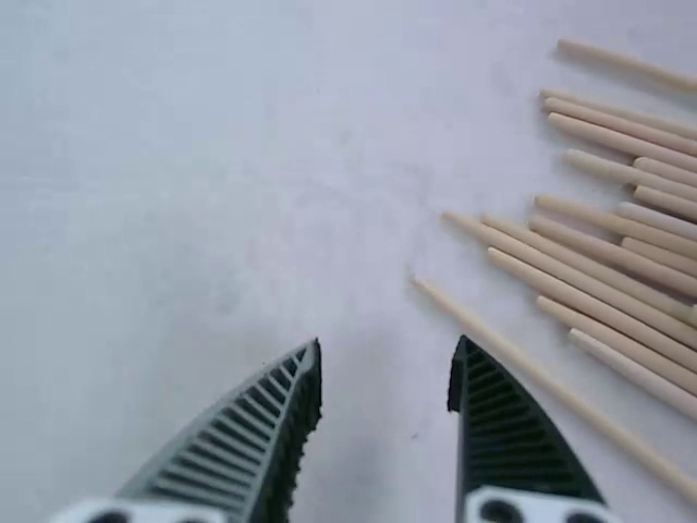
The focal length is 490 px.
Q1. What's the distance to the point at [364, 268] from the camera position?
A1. 0.163 m

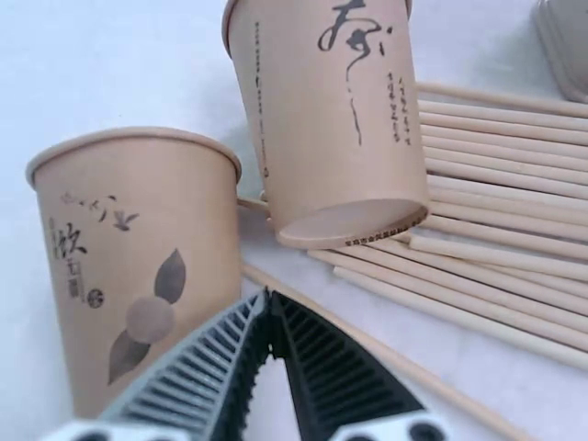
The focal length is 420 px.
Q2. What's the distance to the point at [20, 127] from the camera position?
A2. 0.202 m

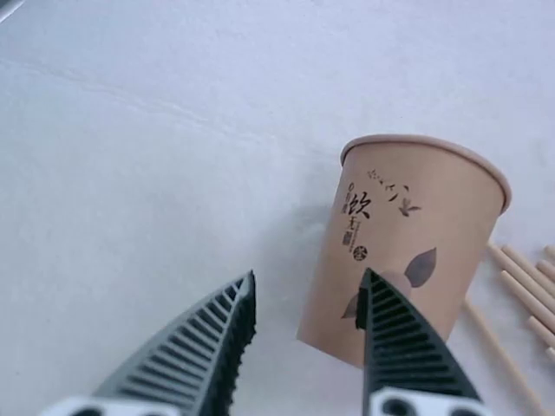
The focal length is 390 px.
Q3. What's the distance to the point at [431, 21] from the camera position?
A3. 0.238 m

